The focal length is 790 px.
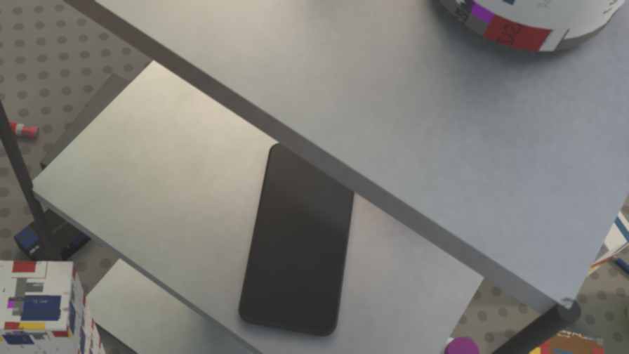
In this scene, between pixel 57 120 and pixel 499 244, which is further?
pixel 57 120

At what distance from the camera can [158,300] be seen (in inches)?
33.39

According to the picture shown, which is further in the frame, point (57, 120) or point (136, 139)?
point (57, 120)

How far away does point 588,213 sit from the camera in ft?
0.976

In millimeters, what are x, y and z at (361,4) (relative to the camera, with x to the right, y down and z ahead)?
(19, -72, 329)

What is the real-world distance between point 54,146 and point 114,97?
0.092 meters

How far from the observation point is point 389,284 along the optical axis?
1.915 feet

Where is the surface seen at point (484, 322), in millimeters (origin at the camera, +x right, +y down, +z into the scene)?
(195, 168, 906)

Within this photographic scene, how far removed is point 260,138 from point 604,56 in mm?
336

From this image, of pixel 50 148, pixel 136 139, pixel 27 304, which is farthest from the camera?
pixel 50 148

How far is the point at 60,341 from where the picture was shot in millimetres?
583

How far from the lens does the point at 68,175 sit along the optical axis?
587 mm

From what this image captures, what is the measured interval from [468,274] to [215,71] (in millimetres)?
351

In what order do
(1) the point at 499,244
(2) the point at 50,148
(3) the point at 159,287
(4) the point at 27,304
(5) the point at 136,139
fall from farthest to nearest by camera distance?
(2) the point at 50,148 → (3) the point at 159,287 → (5) the point at 136,139 → (4) the point at 27,304 → (1) the point at 499,244

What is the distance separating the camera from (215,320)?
555mm

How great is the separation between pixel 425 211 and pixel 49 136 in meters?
0.742

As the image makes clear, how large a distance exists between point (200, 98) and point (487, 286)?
0.458m

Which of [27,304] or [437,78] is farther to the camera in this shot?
[27,304]

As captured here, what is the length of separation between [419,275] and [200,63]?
33.3cm

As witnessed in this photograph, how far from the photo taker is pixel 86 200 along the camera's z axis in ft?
1.904

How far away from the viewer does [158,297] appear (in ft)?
2.789

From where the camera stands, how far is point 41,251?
0.838 metres

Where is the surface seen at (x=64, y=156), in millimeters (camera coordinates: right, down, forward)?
(-188, -15, 594)
